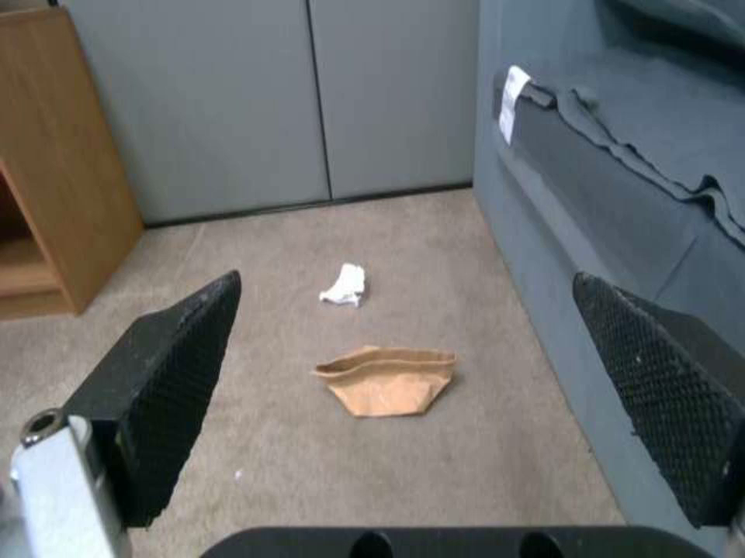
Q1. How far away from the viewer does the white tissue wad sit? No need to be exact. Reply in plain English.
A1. I'd say 808 mm.

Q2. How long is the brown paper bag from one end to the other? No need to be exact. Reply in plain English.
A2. Around 201 mm, longest side.

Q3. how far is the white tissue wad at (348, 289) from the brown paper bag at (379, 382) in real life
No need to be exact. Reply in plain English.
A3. Straight line: 236 mm.

